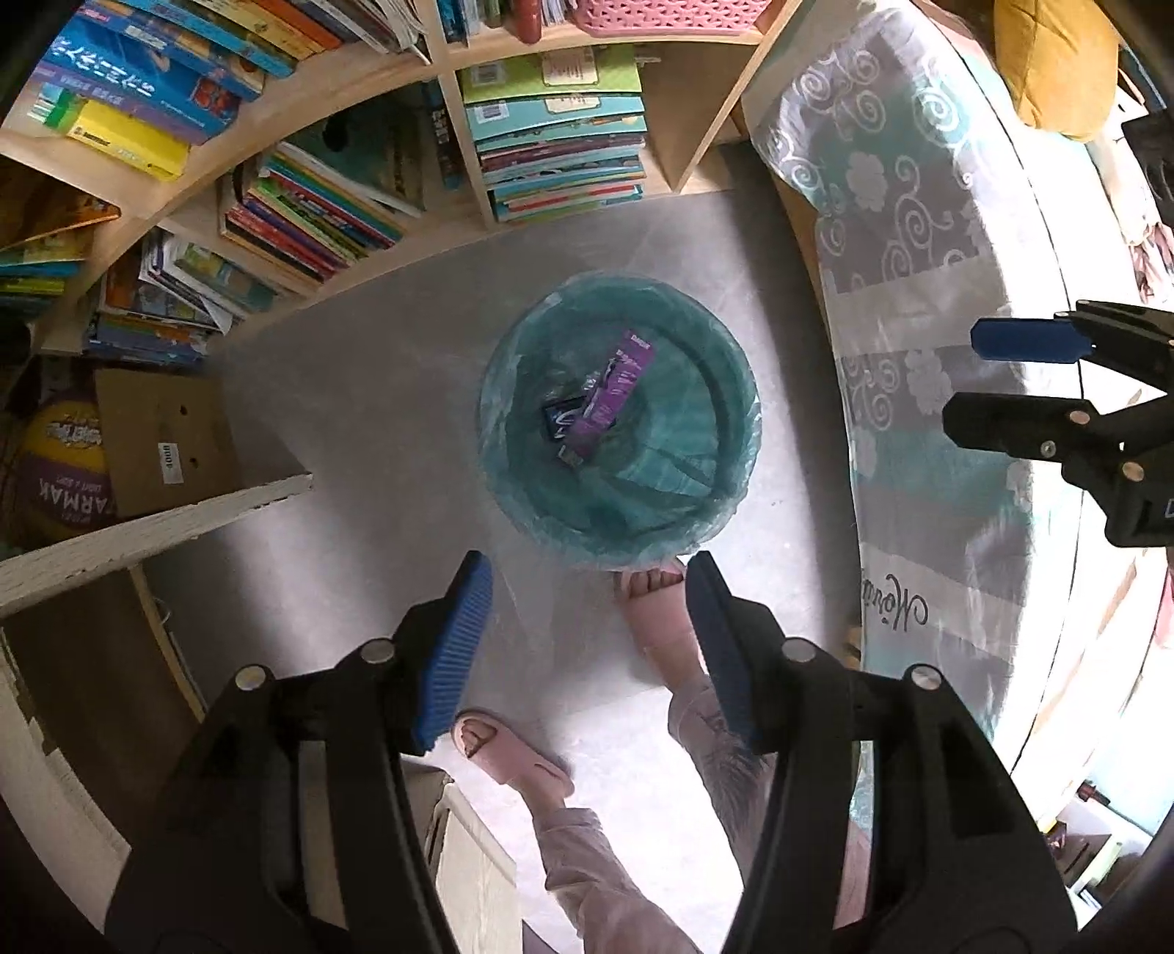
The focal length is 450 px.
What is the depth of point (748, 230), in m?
0.640
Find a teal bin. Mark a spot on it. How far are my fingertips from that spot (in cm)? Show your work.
Where the fingertips would meet: at (588, 577), depth ≈ 13.1 cm
Teal bin: at (513, 470), depth ≈ 38.3 cm
Ahead = object depth - fingertip depth = 38.3 - 13.1 = 25.2 cm
Right of the fingertips ≈ -6.4 cm
Down from the fingertips ≈ -2.5 cm
Distance = sqrt(ahead^2 + right^2 + down^2) = sqrt(25.2^2 + (-6.4)^2 + (-2.5)^2) = 26.1 cm
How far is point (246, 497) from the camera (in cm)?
43.2
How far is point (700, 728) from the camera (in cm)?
45.0
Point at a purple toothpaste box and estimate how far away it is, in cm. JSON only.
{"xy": [613, 392], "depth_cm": 52.4}
